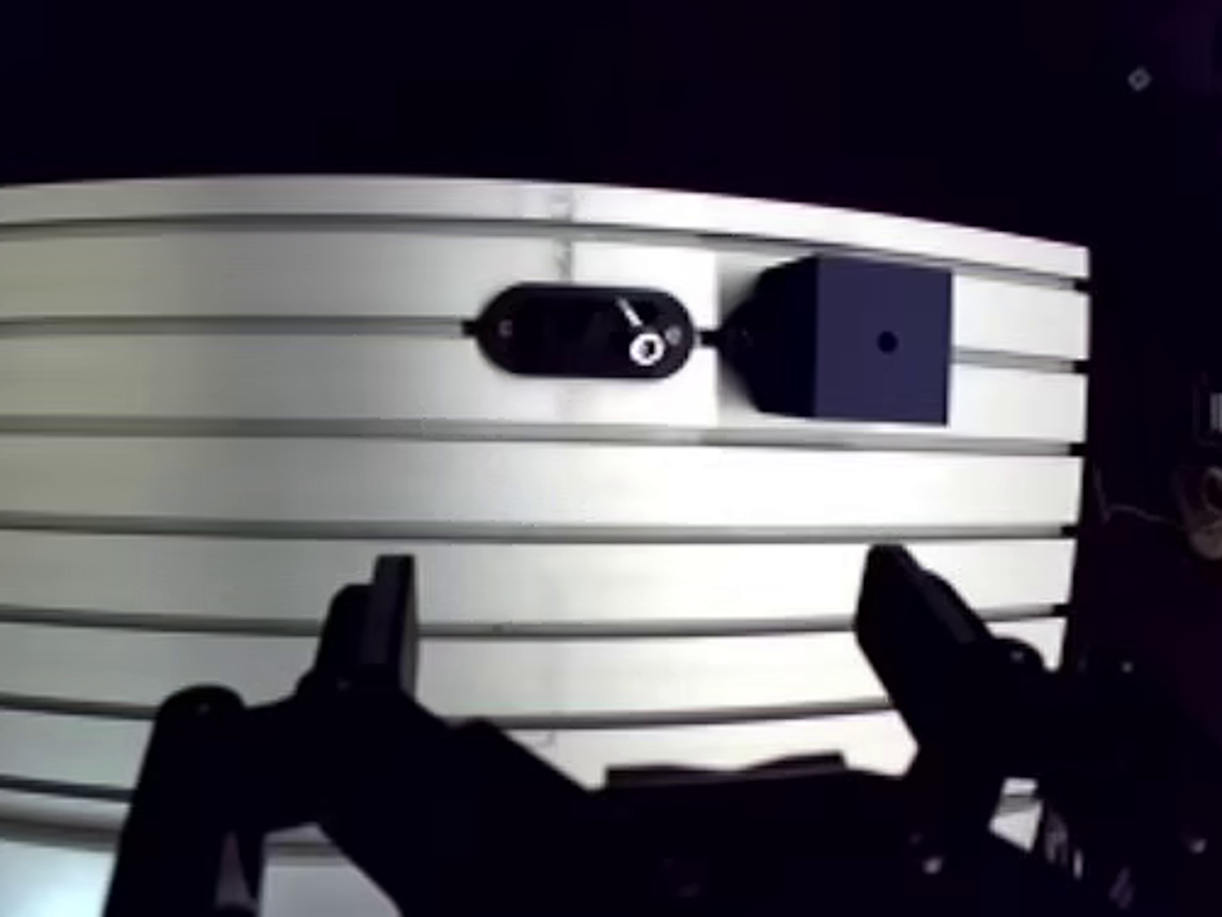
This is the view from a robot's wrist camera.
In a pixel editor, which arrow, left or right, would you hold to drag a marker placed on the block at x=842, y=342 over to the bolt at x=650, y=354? Left.
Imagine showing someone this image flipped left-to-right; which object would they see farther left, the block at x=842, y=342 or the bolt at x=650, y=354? The block.
